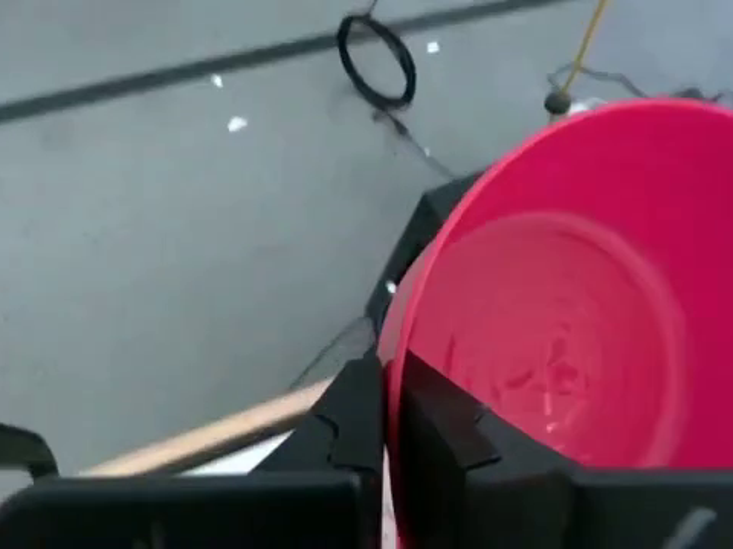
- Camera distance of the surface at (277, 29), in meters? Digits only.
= 1.619
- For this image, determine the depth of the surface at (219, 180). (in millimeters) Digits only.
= 1378
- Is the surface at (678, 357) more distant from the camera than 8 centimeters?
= Yes
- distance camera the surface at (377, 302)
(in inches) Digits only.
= 43.2
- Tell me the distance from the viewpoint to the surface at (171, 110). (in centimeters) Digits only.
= 144.4
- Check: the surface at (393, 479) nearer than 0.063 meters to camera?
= No
